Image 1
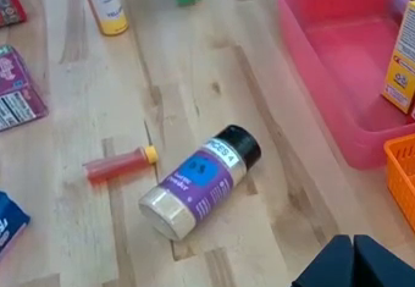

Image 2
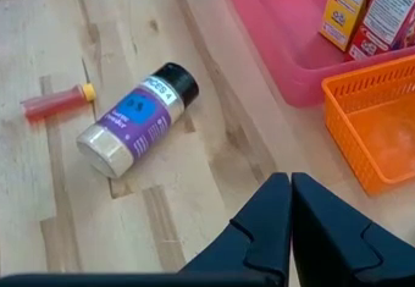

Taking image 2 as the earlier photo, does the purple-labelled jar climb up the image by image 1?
No

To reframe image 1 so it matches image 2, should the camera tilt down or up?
Down

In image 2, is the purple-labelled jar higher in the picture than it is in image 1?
Yes

